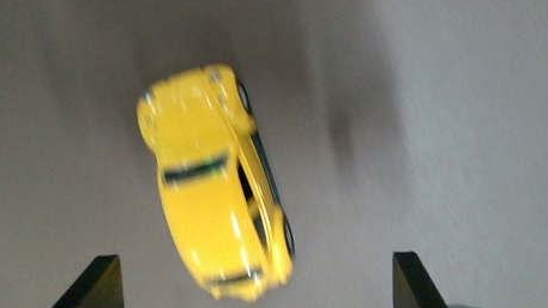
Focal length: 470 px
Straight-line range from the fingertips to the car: 2.6 cm.
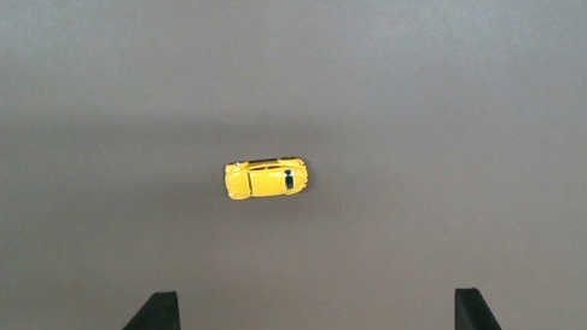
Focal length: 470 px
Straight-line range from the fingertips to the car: 44.3 cm.
